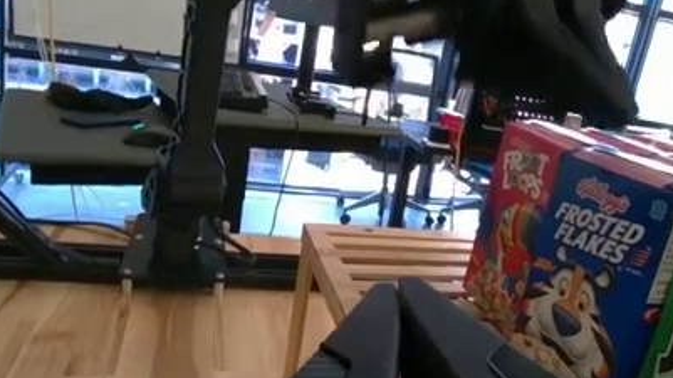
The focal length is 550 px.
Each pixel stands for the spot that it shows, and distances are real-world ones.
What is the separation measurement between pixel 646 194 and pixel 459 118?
7.691 ft

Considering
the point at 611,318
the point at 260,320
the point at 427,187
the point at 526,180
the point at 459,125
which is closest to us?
the point at 611,318

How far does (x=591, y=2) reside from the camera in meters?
0.243

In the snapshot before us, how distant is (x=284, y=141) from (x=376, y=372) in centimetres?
105.1

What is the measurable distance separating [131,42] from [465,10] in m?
3.267

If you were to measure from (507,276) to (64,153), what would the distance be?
0.838 metres

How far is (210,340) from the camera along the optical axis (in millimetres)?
577

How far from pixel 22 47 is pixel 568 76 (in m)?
3.463

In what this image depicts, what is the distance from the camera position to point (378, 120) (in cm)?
123.0

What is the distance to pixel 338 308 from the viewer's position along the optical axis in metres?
0.346

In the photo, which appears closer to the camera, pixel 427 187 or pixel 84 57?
pixel 84 57

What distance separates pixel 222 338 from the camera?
58.4cm

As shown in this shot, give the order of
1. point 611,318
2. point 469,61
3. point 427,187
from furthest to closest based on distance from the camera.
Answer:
point 427,187 → point 469,61 → point 611,318

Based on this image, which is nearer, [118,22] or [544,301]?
[544,301]

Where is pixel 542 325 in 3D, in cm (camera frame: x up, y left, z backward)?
(-7.0, -10.6, -27.4)

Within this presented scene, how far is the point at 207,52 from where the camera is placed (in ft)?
1.916

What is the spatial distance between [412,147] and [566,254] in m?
2.392

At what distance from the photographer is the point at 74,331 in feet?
1.817

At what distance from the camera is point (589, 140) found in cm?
30.5

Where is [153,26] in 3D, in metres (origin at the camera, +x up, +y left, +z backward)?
(0.934, 1.048, -3.167)

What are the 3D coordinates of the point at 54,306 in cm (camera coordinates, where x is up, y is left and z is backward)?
(-12.8, 30.6, -59.3)

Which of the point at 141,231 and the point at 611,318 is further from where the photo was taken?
the point at 141,231

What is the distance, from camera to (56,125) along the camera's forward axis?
3.601 feet
